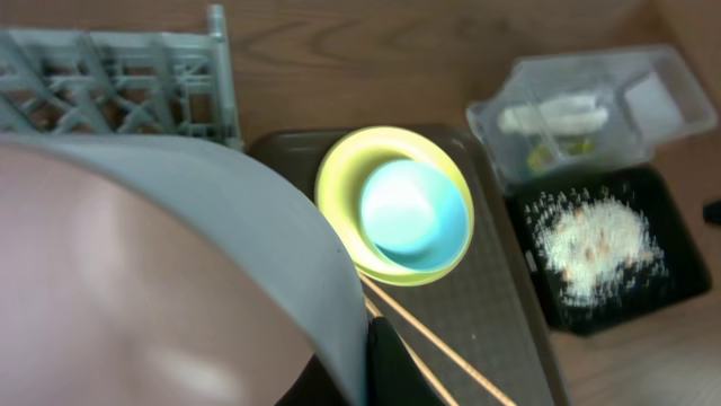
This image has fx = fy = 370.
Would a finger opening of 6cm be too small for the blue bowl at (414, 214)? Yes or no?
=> yes
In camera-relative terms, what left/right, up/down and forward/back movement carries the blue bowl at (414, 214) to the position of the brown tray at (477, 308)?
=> right 7.0cm; down 10.6cm; back 1.2cm
